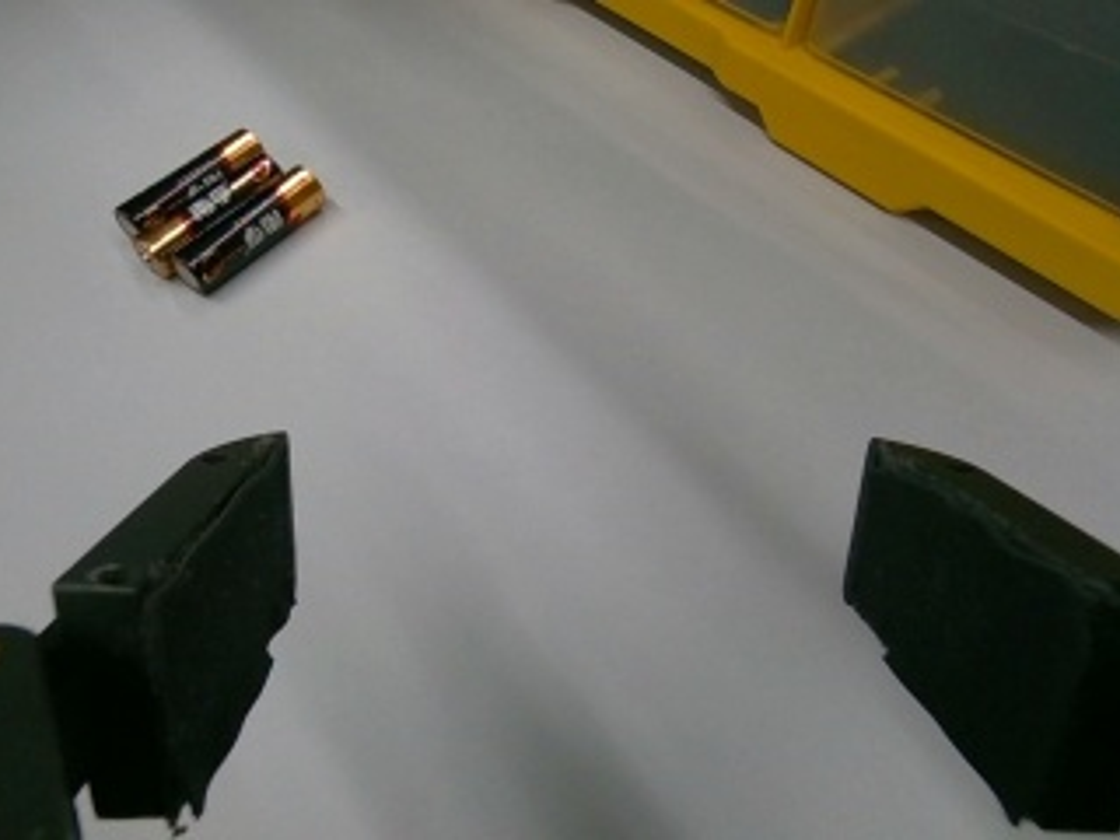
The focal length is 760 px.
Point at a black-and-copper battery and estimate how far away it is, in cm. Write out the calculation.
Position in the image: (246, 232)
Opposite edges: (181, 279), (315, 179)
Span in pixels = √((315 − 181)² + (279 − 179)²) = 167 px
True span ≈ 5.0 cm
Depth = focal length × true span ÷ span in pixels = 760 × 5.0 ÷ 167 = 22.8 cm
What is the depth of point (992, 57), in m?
0.205
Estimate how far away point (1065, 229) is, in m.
0.199
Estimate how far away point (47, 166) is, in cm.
26.0
